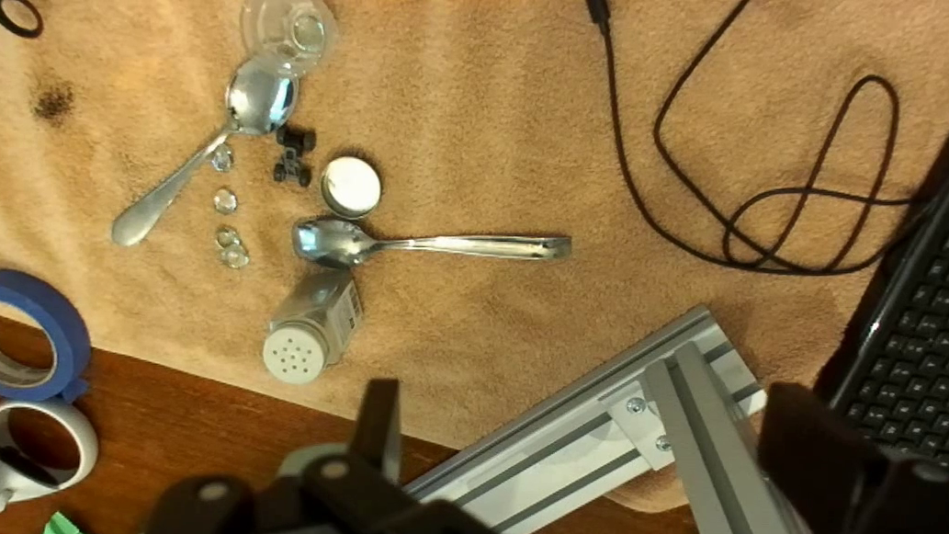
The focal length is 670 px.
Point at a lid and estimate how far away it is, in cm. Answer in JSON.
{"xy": [352, 186], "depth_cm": 48.1}
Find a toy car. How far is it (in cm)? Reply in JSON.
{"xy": [292, 155], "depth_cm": 46.5}
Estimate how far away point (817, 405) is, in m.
0.140
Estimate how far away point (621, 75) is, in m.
0.439
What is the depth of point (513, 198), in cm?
47.8
